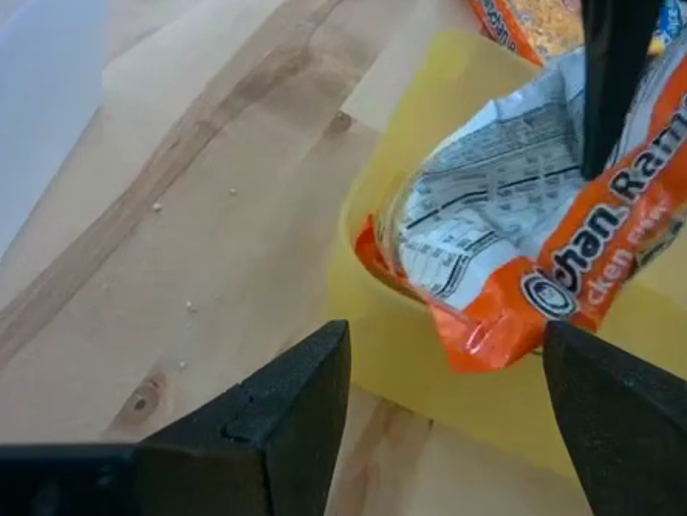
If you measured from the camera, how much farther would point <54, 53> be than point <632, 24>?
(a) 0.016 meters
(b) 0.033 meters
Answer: (b)
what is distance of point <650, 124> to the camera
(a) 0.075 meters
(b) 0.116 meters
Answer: (b)
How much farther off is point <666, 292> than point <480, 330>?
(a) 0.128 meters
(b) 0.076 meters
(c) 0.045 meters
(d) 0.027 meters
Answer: (a)
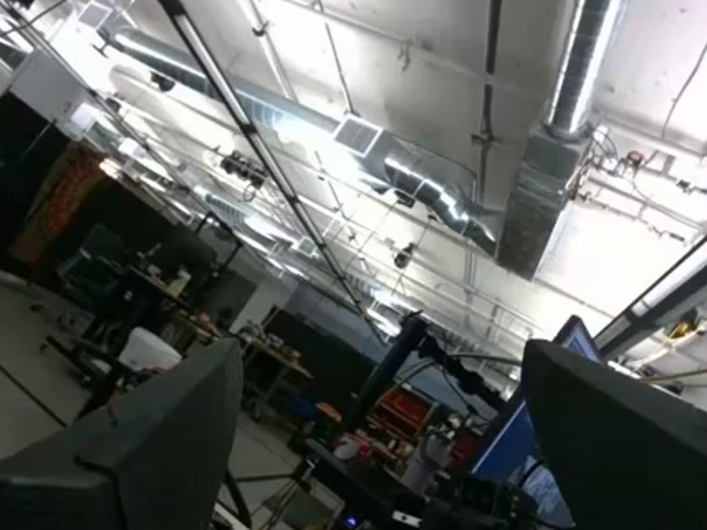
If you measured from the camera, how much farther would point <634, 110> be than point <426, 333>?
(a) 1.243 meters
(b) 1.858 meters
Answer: (a)
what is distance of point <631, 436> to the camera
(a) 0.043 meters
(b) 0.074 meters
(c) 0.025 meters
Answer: (b)
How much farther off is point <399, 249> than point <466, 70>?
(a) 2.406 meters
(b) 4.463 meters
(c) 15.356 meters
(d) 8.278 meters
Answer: (a)
